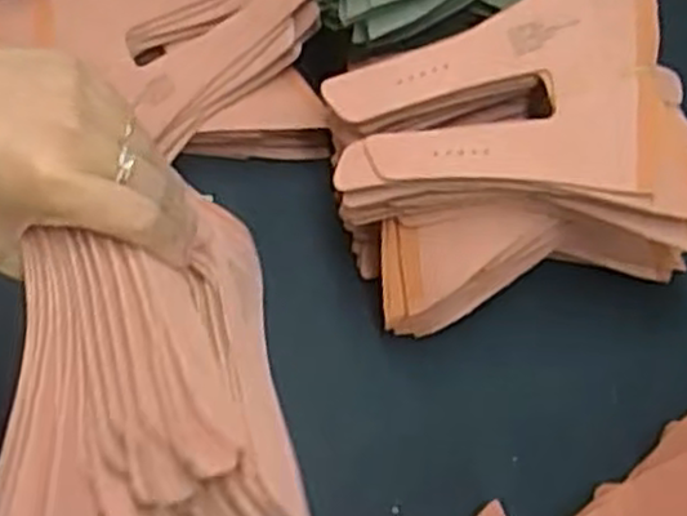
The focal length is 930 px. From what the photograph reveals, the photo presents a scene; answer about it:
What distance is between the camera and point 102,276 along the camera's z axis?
37.2cm

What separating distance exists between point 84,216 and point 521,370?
0.332m

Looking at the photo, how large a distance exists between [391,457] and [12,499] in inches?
11.45

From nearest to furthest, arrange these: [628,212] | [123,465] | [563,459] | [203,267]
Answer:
1. [123,465]
2. [203,267]
3. [628,212]
4. [563,459]

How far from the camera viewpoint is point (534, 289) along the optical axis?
0.615 metres

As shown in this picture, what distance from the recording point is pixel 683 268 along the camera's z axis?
0.613 meters

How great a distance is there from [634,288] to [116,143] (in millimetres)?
376

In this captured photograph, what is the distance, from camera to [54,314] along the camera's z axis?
14.55 inches

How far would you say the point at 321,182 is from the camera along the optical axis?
2.128 ft

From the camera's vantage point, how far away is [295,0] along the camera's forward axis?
2.004 feet

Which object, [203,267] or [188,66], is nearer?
[203,267]

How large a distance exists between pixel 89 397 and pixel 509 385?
32.2 cm

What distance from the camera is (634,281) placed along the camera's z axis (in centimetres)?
61.4

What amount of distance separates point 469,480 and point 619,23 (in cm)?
28.9

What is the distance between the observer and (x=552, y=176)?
0.503m

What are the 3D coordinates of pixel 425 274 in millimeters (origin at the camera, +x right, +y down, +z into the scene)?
(50, 10, 553)

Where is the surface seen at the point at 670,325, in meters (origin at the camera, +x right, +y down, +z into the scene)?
(0.218, 0.045, 0.607)

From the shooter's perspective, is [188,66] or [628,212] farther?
[188,66]

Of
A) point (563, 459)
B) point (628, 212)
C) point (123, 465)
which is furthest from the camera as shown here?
point (563, 459)

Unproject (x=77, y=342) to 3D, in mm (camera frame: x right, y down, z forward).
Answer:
(-101, 32, 360)

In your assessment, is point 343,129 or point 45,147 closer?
point 45,147

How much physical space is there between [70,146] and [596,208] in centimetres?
29.0

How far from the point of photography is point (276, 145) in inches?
25.57
